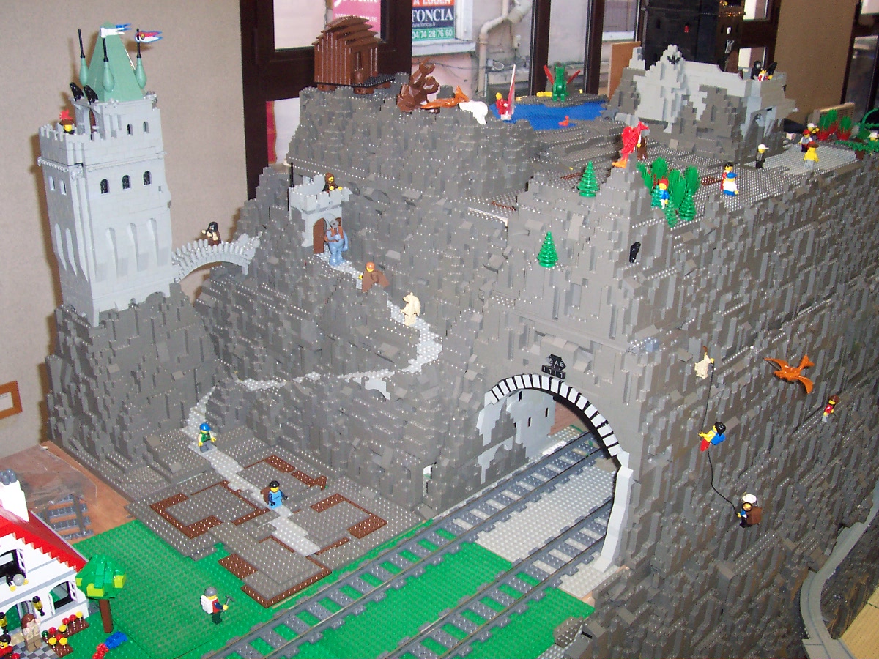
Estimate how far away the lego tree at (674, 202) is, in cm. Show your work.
Edges: (679, 170), (670, 227)
Actual size ≈ 7.7 cm
Apparent size = √((679 - 670)² + (227 - 170)²) = 58 px
Focal length ≈ 940 px
Depth = focal length · actual size / apparent size = 940 · 7.7 / 58 = 124.8 cm
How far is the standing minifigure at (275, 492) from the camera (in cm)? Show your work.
Edges: (268, 485), (280, 505)
Actual size ≈ 3.1 cm
Apparent size = √((280 - 268)² + (505 - 485)²) = 23 px
Depth = focal length · actual size / apparent size = 940 · 3.1 / 23 = 126.7 cm
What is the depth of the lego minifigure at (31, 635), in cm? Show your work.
Edges: (27, 613), (35, 651)
Actual size ≈ 3.9 cm
Apparent size = √((35 - 27)² + (651 - 613)²) = 39 px
Depth = focal length · actual size / apparent size = 940 · 3.9 / 39 = 94.0 cm
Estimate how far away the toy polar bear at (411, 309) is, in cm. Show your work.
Edges: (413, 293), (405, 324)
Actual size ≈ 4.3 cm
Apparent size = √((413 - 405)² + (324 - 293)²) = 32 px
Depth = focal length · actual size / apparent size = 940 · 4.3 / 32 = 126.3 cm
